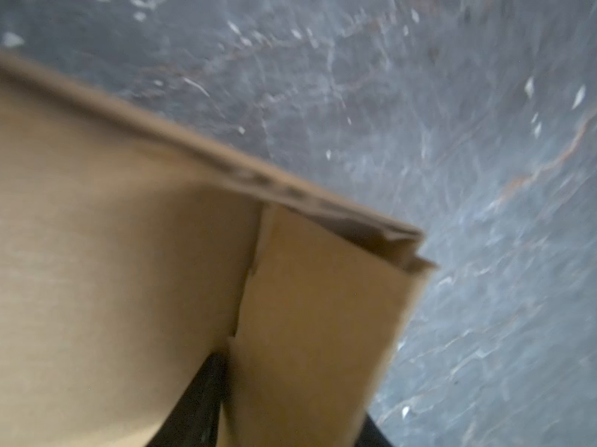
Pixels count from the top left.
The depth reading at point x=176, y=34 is 0.08m.
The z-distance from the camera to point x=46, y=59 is 0.06m.
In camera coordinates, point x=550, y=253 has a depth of 0.19m.
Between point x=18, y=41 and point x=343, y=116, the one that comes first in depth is point x=18, y=41.
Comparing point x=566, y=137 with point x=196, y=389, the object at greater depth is point x=566, y=137.
